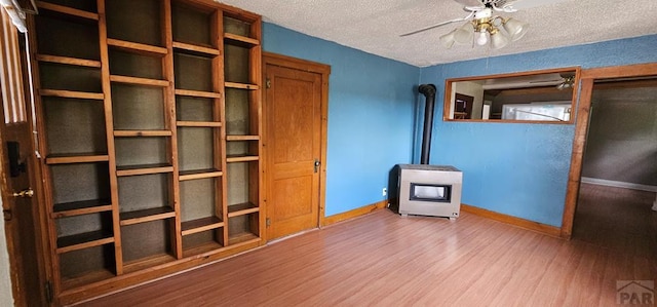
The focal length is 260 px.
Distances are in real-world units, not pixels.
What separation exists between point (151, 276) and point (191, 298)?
47cm

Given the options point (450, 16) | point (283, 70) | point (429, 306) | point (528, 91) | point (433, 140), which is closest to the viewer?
point (429, 306)

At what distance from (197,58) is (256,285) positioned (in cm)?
207

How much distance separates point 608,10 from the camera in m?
2.16

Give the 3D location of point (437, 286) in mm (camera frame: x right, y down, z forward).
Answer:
(927, 1131, 2223)

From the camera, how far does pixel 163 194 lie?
2.35 metres

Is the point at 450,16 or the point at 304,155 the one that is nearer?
the point at 450,16

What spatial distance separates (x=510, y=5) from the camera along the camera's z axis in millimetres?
1732

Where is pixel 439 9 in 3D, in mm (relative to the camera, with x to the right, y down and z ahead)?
(938, -1211, 2209)

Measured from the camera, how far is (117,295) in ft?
6.55

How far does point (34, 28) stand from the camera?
1.65 metres

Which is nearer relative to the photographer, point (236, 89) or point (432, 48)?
point (236, 89)

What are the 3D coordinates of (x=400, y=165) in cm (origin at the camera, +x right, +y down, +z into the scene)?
(111, 19, 404)

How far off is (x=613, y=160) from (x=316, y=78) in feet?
25.3

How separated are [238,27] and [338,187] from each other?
2.21 meters

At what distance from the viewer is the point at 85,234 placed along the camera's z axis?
2.03 meters

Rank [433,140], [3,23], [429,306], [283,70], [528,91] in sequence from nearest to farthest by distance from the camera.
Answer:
1. [3,23]
2. [429,306]
3. [283,70]
4. [433,140]
5. [528,91]

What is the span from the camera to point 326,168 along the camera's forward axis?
3.37 metres

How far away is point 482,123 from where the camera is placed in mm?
3943

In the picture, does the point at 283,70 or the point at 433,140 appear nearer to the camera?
the point at 283,70

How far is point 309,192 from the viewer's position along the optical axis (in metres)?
3.28

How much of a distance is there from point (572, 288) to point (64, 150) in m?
4.18

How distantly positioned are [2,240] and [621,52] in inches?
197
